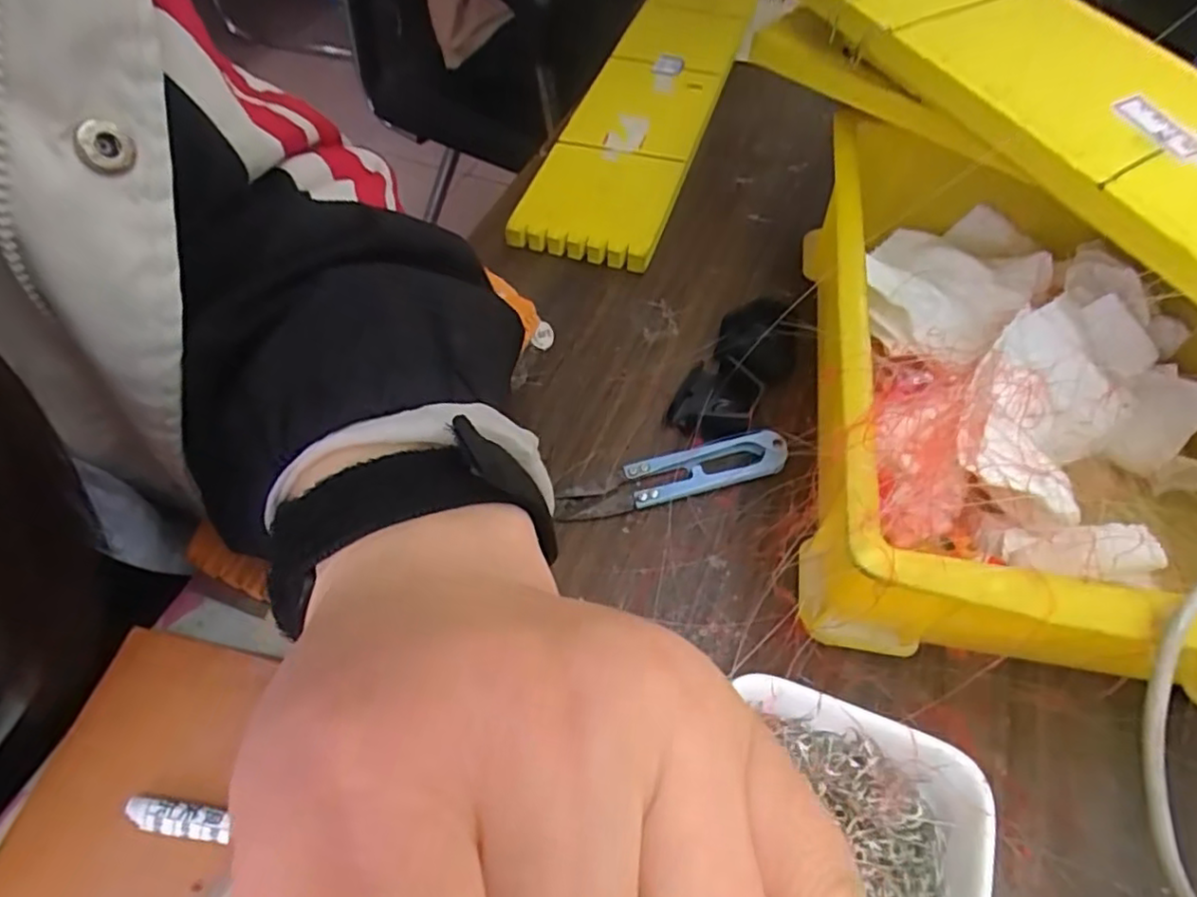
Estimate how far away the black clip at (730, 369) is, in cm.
30.4
